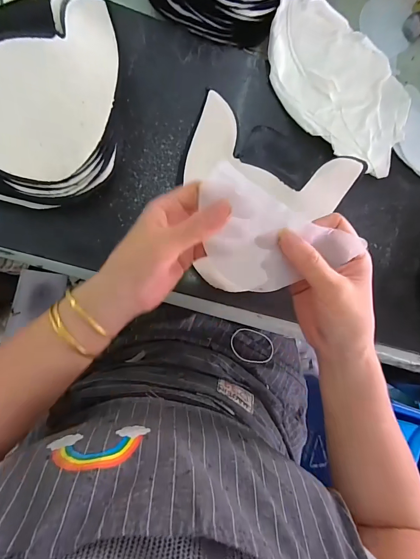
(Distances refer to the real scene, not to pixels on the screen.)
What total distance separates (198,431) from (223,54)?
1.322ft

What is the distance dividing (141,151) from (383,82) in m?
0.33

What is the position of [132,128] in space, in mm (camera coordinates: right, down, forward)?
(-86, -168, 336)

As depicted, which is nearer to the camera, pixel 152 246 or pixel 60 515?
pixel 60 515

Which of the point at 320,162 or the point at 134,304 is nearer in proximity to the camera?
the point at 134,304

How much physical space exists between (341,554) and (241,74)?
44.4 centimetres

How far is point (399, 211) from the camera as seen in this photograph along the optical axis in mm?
383

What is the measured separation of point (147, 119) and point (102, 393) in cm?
32.1

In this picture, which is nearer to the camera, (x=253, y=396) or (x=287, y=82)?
(x=287, y=82)

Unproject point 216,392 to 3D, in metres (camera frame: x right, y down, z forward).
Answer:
(0.008, 0.135, 0.380)

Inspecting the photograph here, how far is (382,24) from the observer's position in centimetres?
42.8

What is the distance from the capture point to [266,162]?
1.166 ft

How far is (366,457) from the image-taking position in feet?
0.91

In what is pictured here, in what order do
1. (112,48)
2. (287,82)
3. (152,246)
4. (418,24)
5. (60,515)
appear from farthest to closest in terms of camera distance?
(418,24), (287,82), (112,48), (152,246), (60,515)

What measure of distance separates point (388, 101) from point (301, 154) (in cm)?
14.7

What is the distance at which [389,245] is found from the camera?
0.38 m

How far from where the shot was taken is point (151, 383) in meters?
0.38

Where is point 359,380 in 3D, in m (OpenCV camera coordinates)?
(0.120, 0.080, 0.251)

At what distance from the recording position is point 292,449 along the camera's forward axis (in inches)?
17.00

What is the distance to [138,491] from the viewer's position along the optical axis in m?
0.18

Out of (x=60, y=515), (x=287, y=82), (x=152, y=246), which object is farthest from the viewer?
(x=287, y=82)

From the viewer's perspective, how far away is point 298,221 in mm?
234

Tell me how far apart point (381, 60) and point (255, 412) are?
1.574 feet
